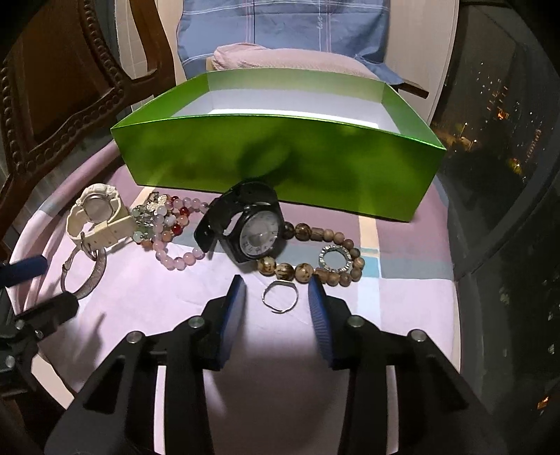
From the lens, the pale pink cloth seen at (168, 308) is about 12 centimetres away.
The black watch seen at (250, 224) has a depth from the camera of 12 centimetres.
The direct distance between the surface at (396, 65) and the black watch seen at (250, 224) works out to 110 centimetres.
Going straight from the green box seen at (280, 164) to the pale pink cloth seen at (168, 308) covers 12 centimetres.
The camera sees the green box seen at (280, 164) at a depth of 14 centimetres.
Measured point to point, the surface at (160, 205) and the surface at (364, 166) are 16 centimetres apart.
Relative to the camera, the surface at (291, 82) sits at a depth of 26 centimetres.
